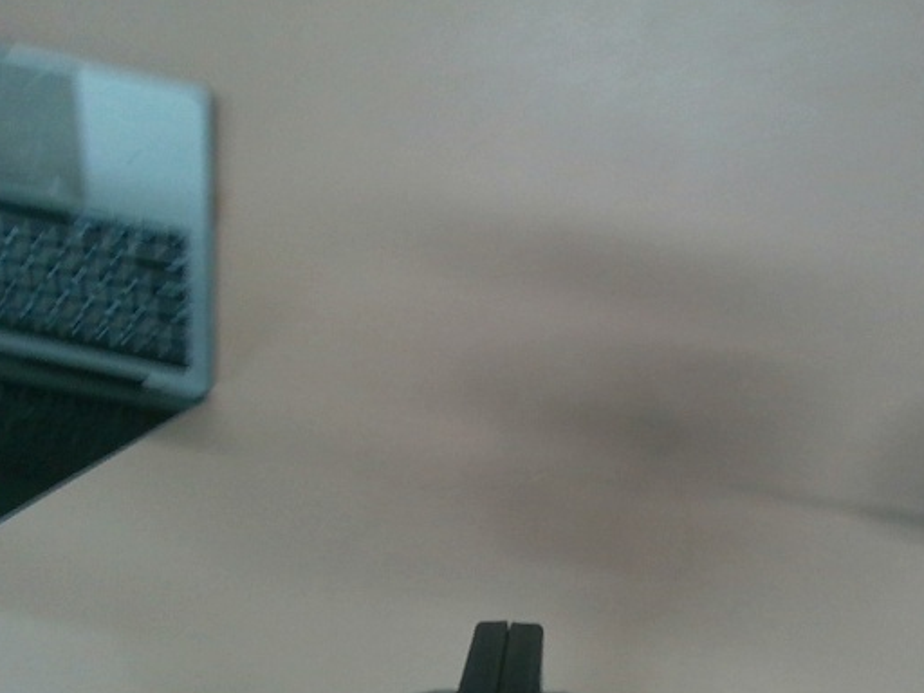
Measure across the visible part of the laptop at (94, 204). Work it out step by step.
Physical span ≈ 25.0 cm
Edge pixels: (94, 64), (94, 462)
Apparent span = 462 - 64 = 398 px
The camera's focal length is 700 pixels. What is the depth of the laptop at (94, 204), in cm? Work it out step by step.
Depth = focal length * physical span / apparent span = 700 * 25.0 / 398 = 44.0 cm
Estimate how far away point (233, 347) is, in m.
0.506
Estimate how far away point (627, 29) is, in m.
0.409
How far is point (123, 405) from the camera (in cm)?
50.1
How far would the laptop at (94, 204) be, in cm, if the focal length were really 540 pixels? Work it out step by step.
Depth = focal length * physical span / apparent span = 540 * 25.0 / 398 = 33.9 cm
